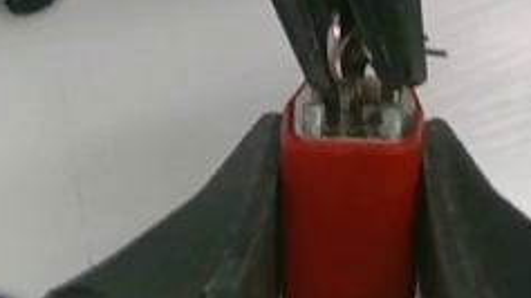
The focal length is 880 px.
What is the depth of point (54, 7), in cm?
36.5
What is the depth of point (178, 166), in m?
0.33
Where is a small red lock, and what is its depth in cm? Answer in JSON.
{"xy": [350, 187], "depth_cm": 11.0}
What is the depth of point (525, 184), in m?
0.32
